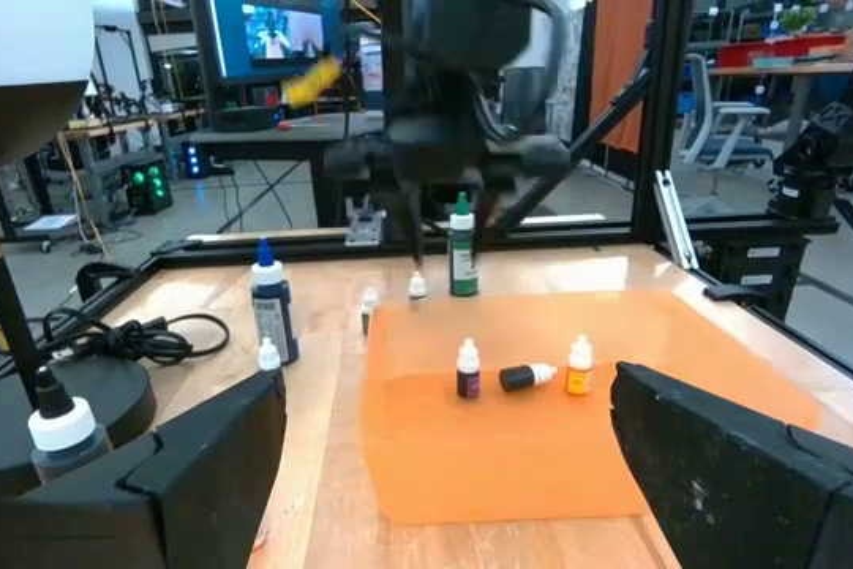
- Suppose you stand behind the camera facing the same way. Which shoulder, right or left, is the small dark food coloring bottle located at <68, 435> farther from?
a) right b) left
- a)
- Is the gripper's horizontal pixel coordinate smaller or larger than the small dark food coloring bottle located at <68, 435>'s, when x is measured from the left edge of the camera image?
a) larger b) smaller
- a)
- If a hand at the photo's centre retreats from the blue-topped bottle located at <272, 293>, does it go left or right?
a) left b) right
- b)
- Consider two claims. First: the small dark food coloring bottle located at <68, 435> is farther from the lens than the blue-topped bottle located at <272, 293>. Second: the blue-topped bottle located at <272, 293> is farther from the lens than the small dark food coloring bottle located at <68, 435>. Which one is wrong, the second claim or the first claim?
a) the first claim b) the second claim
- a)
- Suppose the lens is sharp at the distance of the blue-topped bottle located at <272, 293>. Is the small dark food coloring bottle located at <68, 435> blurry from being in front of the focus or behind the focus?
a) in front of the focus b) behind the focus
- a)
